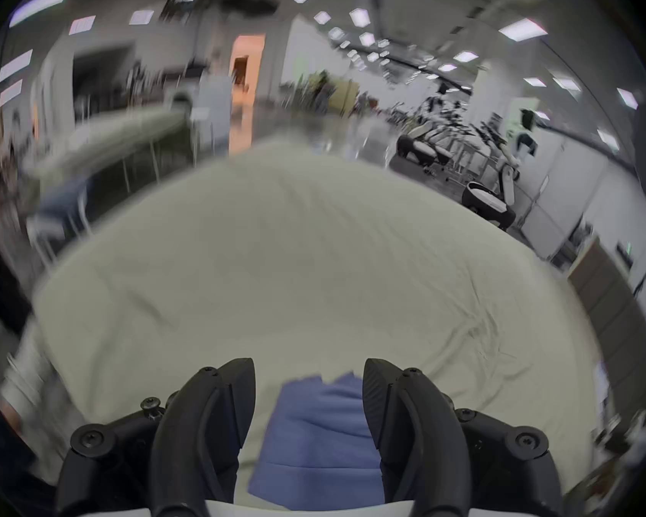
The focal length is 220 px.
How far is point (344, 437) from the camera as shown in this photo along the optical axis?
195 millimetres

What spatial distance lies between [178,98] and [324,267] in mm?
2498

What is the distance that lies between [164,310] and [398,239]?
0.508 metres

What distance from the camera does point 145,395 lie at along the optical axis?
0.170 m

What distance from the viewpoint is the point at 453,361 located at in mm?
291

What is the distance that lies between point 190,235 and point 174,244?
0.039 metres

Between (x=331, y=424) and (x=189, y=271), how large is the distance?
0.317 metres

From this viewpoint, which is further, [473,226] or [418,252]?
[473,226]

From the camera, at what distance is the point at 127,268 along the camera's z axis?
0.290 meters

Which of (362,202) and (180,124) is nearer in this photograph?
(362,202)

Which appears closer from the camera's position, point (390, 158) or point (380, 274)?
point (380, 274)

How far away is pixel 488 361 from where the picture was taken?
0.971ft

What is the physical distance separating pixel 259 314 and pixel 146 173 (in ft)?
6.535

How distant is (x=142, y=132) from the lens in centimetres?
86.2

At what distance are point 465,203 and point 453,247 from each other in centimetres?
230.8

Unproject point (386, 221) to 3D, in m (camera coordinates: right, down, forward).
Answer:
(0.173, -0.102, 0.574)

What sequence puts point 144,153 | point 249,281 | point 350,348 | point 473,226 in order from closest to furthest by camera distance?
point 350,348 < point 249,281 < point 473,226 < point 144,153

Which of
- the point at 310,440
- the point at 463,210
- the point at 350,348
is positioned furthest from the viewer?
the point at 463,210

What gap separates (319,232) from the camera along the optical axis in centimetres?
46.8

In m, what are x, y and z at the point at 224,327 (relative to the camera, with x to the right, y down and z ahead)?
(-0.135, 0.095, 0.269)

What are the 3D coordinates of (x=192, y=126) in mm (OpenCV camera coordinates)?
(-960, -1009, 1245)

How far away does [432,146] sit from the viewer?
152.39 inches

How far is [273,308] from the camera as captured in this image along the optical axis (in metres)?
0.310
